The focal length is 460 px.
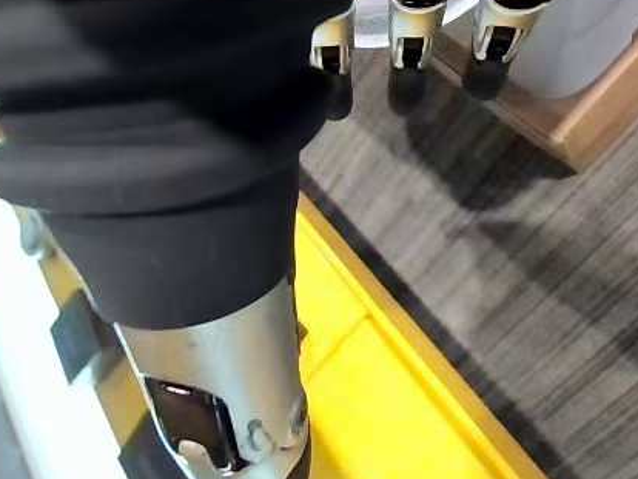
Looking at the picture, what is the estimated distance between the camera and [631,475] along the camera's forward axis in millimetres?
522

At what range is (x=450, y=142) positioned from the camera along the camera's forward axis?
2.108 ft

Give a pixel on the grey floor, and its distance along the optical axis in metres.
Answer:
(595, 276), 0.543 metres

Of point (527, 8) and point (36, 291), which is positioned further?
point (36, 291)

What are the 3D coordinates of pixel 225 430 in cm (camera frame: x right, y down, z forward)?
(-1.4, 2.9, 7.3)

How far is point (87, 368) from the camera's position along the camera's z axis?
66.5 centimetres

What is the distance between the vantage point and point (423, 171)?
2.184 feet

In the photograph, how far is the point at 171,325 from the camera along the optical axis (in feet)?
0.21

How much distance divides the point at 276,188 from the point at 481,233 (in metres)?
0.60

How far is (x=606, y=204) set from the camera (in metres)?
0.54

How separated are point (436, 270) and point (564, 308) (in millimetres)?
166

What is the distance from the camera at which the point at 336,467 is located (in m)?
0.48

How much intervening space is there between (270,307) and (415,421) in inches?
16.17

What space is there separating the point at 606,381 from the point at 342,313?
1.064 ft

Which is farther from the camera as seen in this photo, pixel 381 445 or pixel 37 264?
pixel 37 264

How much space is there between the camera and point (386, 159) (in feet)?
2.29

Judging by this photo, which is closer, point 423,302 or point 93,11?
point 93,11

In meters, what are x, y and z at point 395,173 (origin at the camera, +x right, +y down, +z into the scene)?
(0.115, -0.100, 0.690)
